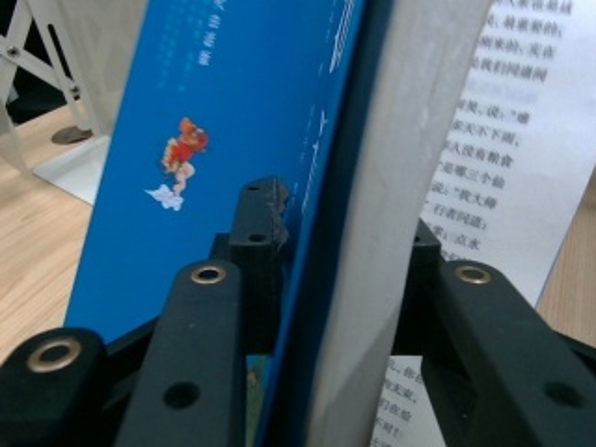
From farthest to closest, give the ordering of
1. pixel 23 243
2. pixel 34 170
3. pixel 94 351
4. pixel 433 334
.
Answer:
1. pixel 34 170
2. pixel 23 243
3. pixel 433 334
4. pixel 94 351

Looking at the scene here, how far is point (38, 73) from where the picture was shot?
0.370 m

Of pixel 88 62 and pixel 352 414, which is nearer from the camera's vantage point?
pixel 352 414

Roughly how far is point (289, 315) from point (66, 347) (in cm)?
4.1

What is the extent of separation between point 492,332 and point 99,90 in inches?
17.57

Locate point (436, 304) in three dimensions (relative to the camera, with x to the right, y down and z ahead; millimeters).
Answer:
(27, 16, 79)

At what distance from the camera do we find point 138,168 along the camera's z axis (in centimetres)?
18.8

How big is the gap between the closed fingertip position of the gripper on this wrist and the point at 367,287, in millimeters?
43

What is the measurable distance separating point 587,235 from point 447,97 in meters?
0.295

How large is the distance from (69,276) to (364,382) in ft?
0.870

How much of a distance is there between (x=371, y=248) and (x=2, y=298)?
0.941ft

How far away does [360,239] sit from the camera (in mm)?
69

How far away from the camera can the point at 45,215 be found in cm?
33.2

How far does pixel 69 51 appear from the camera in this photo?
0.378 m

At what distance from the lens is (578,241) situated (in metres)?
0.289

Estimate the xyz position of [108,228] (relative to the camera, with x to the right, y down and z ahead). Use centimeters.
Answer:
(-8.7, 0.2, 18.4)

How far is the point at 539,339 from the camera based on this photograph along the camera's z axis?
6.2 centimetres

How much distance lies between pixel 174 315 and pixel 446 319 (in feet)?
0.157

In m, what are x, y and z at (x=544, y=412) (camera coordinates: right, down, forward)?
(0.030, 0.023, 0.050)

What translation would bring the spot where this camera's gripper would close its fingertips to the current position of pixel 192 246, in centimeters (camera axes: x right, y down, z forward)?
(-5.3, 0.8, 6.1)

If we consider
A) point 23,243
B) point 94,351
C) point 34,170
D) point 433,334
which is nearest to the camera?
point 94,351

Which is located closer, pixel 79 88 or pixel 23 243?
pixel 23 243

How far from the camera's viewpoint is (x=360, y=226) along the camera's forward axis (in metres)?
0.069

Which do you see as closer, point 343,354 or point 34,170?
point 343,354

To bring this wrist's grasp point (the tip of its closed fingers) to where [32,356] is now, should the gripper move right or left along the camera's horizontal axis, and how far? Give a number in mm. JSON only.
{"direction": "left", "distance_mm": 47}

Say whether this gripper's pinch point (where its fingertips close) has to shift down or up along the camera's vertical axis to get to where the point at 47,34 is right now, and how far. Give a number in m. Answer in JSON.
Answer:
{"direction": "up", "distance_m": 0.176}

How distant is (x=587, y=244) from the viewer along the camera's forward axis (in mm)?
287
